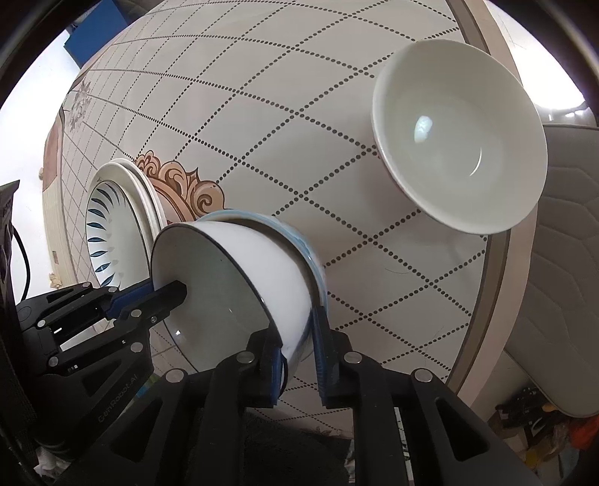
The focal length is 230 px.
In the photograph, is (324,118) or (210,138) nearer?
(324,118)

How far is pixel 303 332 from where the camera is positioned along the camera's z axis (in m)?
0.106

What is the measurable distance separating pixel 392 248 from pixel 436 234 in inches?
1.33

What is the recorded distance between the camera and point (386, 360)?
17.9cm

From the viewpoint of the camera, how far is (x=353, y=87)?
126 mm

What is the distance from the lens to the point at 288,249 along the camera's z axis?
0.129 metres

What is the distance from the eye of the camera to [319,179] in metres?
0.154

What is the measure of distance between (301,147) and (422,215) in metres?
0.096

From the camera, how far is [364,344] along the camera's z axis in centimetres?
18.1

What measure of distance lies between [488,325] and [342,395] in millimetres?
166

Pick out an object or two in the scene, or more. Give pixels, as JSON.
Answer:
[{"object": "grey padded chair", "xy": [562, 262]}, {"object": "pale blue bowl", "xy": [300, 239]}]

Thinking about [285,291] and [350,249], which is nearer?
[285,291]

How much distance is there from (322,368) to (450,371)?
0.176 meters

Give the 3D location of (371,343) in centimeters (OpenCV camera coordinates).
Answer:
(6.2, 7.5, 17.9)

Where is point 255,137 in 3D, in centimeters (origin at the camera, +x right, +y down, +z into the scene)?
(-3.2, -8.9, 15.8)

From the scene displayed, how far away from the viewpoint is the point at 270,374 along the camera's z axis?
0.238 ft

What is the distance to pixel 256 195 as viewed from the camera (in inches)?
6.77

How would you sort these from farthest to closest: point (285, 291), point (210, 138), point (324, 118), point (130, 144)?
1. point (130, 144)
2. point (210, 138)
3. point (324, 118)
4. point (285, 291)
